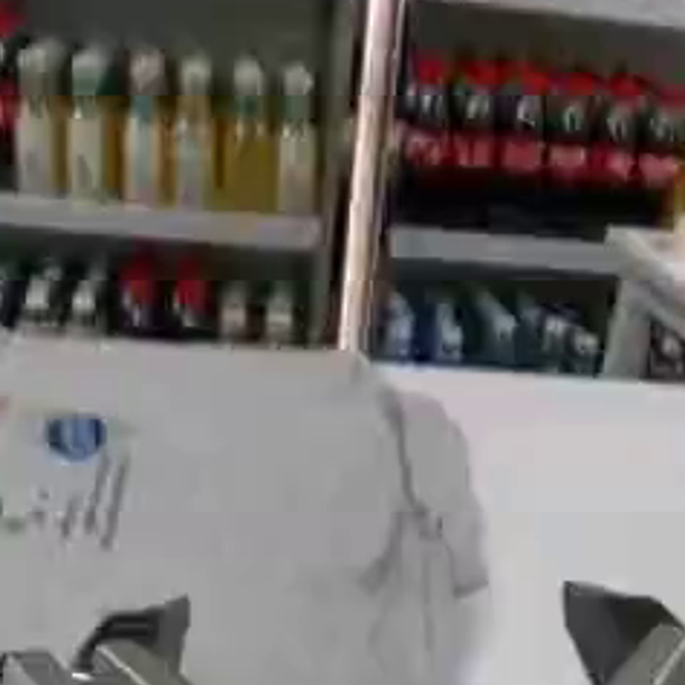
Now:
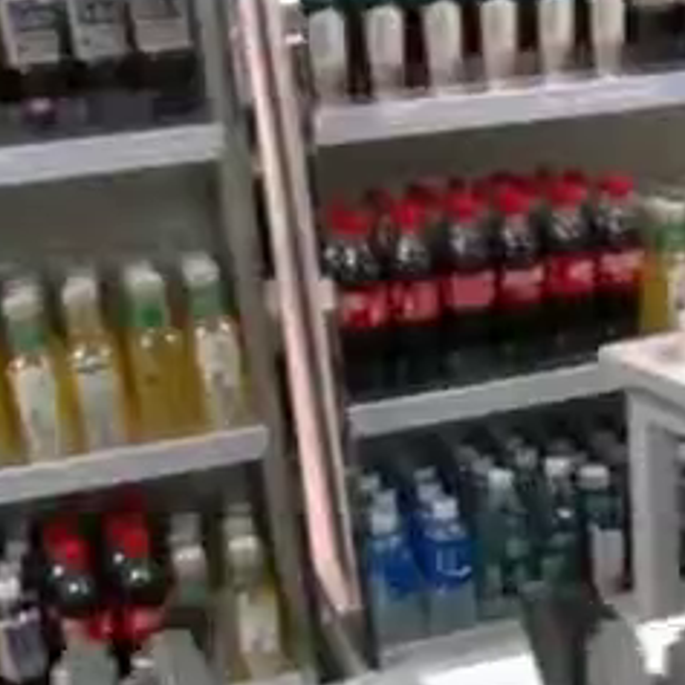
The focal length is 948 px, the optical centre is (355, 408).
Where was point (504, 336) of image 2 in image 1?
[540, 204]
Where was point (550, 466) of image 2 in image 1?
[550, 325]
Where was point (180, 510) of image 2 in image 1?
[236, 277]
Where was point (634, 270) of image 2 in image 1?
[668, 174]
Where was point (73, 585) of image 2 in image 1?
[136, 315]
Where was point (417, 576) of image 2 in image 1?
hidden
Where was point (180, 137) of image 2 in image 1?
out of view
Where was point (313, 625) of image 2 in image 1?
hidden
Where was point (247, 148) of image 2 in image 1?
out of view
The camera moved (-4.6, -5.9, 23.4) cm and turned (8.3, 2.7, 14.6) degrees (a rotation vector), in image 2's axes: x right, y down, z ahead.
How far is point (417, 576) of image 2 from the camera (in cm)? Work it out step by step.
Same point in image 1: hidden, so can't triangulate
Estimated depth ~ 123.0 cm
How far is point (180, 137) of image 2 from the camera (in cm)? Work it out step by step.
Same point in image 1: out of view, so can't triangulate
Estimated depth ~ 108.2 cm
